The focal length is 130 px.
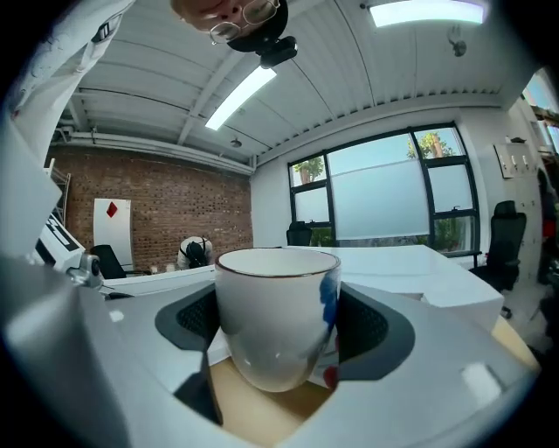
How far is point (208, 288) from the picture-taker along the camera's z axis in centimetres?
6.6

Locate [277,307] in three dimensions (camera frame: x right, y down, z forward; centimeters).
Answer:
(-0.1, 3.7, 5.1)

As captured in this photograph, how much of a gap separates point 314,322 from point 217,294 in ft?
0.178

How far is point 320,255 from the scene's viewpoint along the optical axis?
0.287 ft

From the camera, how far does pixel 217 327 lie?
0.068 metres

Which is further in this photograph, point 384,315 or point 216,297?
point 216,297

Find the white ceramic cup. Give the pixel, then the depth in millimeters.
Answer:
[276, 324], 51 millimeters

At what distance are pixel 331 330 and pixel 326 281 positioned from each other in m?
0.036

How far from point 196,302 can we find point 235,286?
2.3 cm

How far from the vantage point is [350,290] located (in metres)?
0.066

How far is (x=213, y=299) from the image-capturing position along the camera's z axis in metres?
0.067

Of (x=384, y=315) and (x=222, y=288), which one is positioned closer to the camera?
(x=384, y=315)

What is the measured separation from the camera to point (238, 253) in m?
0.089

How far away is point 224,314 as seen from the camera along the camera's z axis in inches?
2.40

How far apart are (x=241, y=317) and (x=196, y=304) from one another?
24mm

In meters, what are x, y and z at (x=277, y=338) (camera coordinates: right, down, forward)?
(-0.002, 0.055, 0.051)

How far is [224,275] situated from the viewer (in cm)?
6.0
